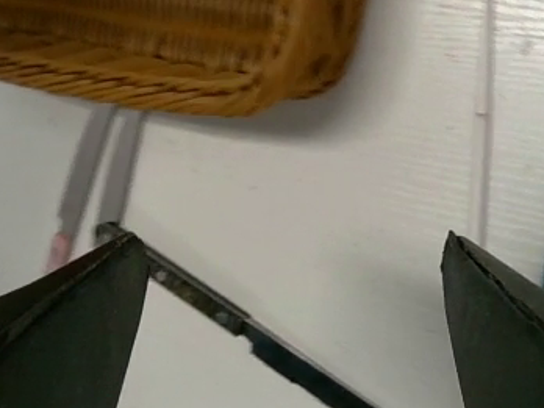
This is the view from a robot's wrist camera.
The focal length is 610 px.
| farther object (the spot at pixel column 204, row 149 | the white chopstick located at column 483, row 157) | the spot at pixel column 204, row 149 |
| z offset the spot at pixel column 127, row 383 from the spot at pixel column 55, row 400 | 29.4cm |
| estimated 3D distance, the silver knife located at column 289, row 368 to the white chopstick located at column 483, row 157 | 14.9cm |
| depth margin the spot at pixel column 182, row 286 over the spot at pixel column 130, row 247 | 21.2cm |
| depth to the spot at pixel column 335, row 350 | 30.6cm |
| measured depth of the silver knife located at column 289, row 368 | 32.2cm |
| the spot at pixel column 466, row 89 depth from viewpoint | 25.3cm |
| point-to-point distance the spot at pixel column 130, row 247–the spot at pixel column 127, row 383 | 28.2cm |
